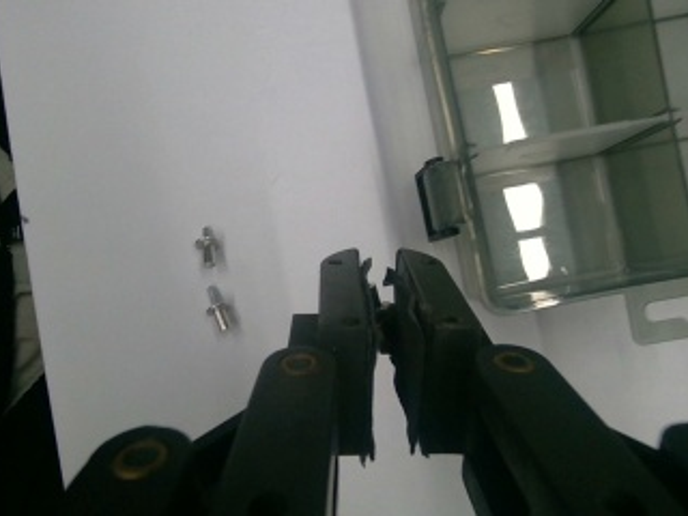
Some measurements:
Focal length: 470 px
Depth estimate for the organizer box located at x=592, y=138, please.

5.9 in.

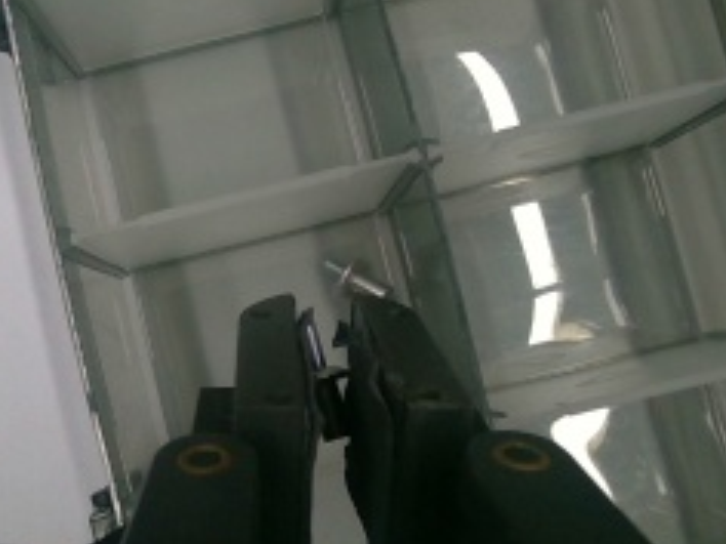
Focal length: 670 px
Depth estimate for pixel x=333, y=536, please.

5.9 in.

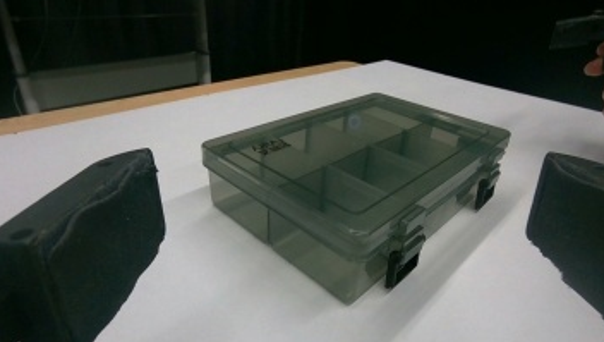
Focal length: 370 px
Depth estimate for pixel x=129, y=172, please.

3.2 in.

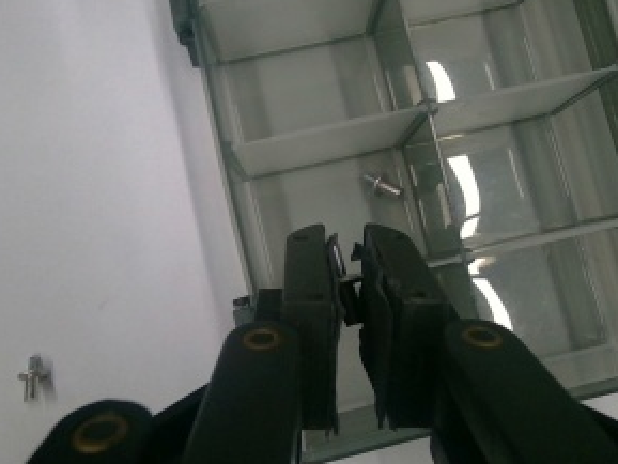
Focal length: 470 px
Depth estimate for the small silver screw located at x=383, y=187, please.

7.0 in.

